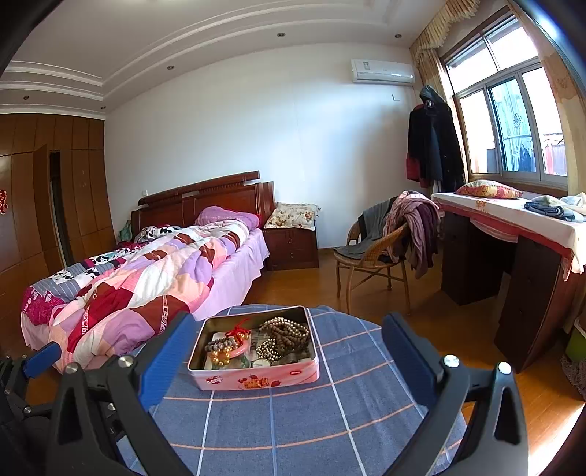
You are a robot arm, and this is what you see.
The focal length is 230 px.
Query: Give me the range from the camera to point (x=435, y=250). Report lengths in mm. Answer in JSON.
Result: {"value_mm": 1060}
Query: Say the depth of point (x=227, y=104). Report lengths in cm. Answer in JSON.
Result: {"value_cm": 224.9}
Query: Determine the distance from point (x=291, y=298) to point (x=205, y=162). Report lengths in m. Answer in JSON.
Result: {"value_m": 1.916}
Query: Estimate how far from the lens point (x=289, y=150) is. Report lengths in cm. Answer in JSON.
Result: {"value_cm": 234.5}
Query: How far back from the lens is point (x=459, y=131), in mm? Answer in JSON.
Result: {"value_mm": 1609}
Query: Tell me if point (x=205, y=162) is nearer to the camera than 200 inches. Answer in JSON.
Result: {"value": true}
